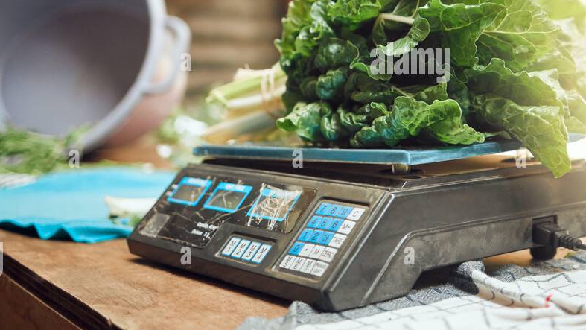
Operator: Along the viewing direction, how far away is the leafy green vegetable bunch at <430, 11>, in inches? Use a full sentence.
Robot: The leafy green vegetable bunch at <430, 11> has a depth from the camera of 36.7 in.
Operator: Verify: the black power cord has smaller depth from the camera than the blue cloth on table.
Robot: Yes.
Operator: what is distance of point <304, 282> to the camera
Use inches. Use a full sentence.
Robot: Relative to the camera, point <304, 282> sits at a depth of 35.1 in.
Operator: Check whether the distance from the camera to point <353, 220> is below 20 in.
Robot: No.
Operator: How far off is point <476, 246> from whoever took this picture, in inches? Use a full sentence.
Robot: By my estimate, point <476, 246> is 37.6 in from the camera.
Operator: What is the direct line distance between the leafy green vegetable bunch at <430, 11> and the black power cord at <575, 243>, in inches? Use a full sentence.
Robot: distance from the leafy green vegetable bunch at <430, 11> to the black power cord at <575, 243> is roughly 8.6 in
